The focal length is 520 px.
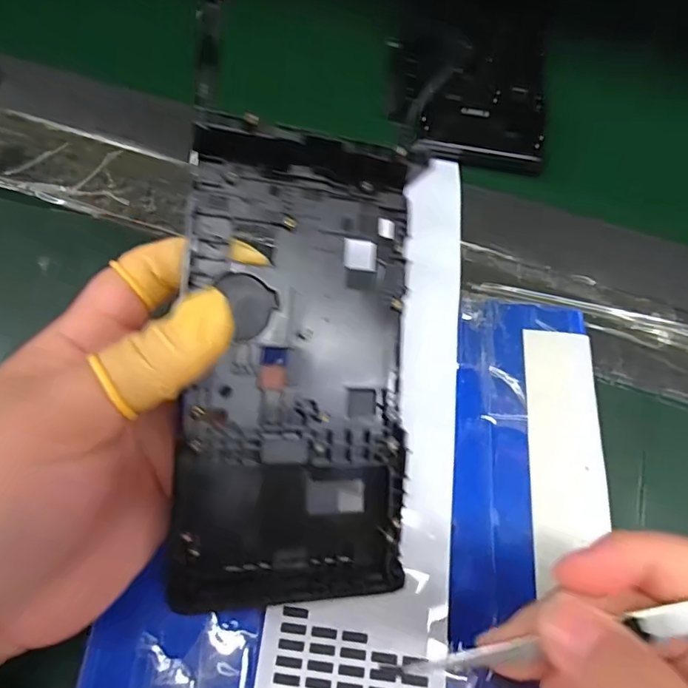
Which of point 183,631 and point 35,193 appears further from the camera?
point 35,193

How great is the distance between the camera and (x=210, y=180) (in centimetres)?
16.3

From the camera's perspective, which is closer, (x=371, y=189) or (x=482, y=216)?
(x=371, y=189)

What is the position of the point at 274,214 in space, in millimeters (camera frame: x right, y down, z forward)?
(-23, -42, 169)

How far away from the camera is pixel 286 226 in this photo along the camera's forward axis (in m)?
0.17

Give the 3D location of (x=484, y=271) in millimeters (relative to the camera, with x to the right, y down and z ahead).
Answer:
(70, -36, 256)

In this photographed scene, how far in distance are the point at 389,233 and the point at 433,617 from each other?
0.14 meters

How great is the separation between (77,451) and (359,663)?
12.5 cm

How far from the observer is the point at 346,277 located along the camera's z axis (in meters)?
0.18

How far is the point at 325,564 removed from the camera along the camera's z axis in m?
0.17

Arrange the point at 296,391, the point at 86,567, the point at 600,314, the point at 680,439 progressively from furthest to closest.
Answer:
the point at 600,314, the point at 680,439, the point at 296,391, the point at 86,567

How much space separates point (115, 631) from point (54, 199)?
0.21 metres

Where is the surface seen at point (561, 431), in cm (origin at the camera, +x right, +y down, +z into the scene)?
(9.2, 3.7, 21.9)

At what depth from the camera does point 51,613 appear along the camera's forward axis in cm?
13.8

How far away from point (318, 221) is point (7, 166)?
7.96 inches

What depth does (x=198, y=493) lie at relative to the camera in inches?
6.27

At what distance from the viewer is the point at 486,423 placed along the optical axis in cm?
21.9

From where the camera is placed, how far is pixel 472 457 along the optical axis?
211mm

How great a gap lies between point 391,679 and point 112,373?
0.461 feet

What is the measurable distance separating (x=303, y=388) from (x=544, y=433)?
11.2cm

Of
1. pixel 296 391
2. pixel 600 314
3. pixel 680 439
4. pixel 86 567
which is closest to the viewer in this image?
pixel 86 567

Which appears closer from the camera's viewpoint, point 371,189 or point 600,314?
point 371,189

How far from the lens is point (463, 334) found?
23.4 cm
